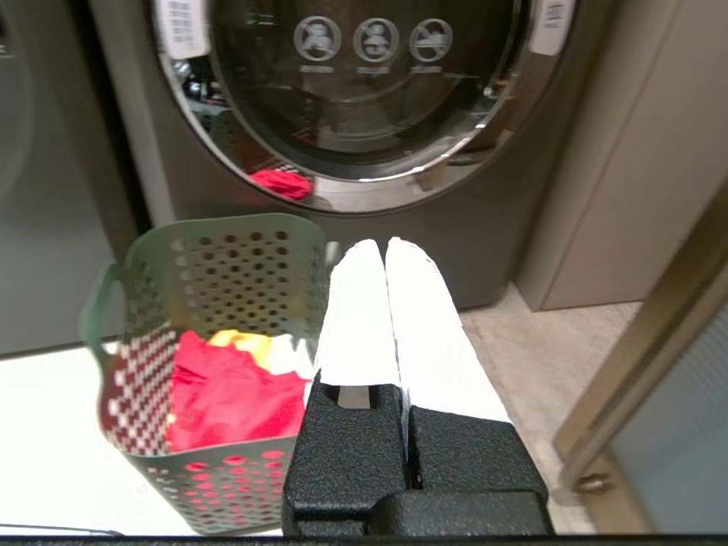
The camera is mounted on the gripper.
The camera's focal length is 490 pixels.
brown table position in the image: not found
can see the basket: yes
camera depth of point <246, 109> (meters): 0.639
